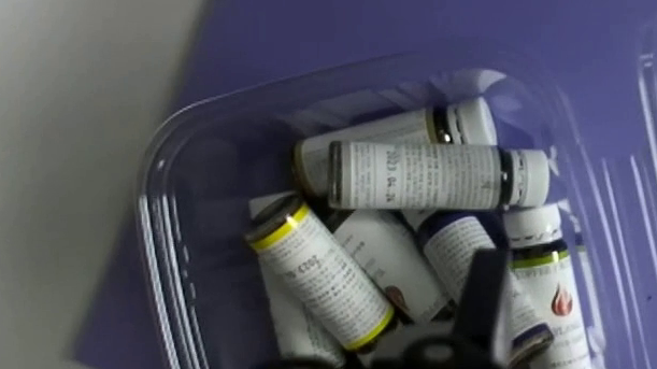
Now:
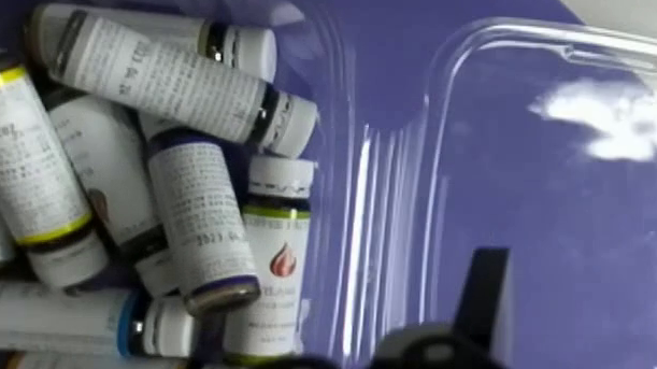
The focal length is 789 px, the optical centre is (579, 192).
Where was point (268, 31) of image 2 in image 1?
[480, 99]
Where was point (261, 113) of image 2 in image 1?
[503, 176]
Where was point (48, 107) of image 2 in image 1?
[333, 229]
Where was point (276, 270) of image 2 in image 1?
[558, 311]
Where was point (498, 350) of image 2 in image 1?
on the gripper
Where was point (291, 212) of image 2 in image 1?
[553, 255]
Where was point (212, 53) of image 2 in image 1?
[442, 136]
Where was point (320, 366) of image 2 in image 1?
on the gripper
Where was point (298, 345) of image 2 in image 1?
out of view
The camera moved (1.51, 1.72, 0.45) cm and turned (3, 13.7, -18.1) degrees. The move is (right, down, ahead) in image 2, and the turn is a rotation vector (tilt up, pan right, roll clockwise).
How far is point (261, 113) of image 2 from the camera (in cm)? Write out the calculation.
In image 1: (503, 176)
Lens distortion: small
Without the rotation = (503, 176) rotated by (-3, -13.7, 18.1) degrees = (310, 162)
Disparity in x = 310 - 261 = 49 px
Pixels from centre = 310 - 579 = -269 px
Depth = (focal length * move right - pixels from centre * move ahead) / disparity = (789 * 1.51 - (-269) * 0.45) / 49 = (1191.39 - (-121.05)) / 49 = 1312.44 / 49 = 26.8 cm
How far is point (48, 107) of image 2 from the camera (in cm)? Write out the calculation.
In image 1: (333, 229)
Lens distortion: small
Without the rotation = (333, 229) rotated by (-3, -13.7, 18.1) degrees = (101, 157)
Disparity in x = 101 - 48 = 53 px
Pixels from centre = 101 - 579 = -478 px
Depth = (focal length * move right - pixels from centre * move ahead) / disparity = (789 * 1.51 - (-478) * 0.45) / 53 = (1191.39 - (-215.1)) / 53 = 1406.49 / 53 = 26.5 cm
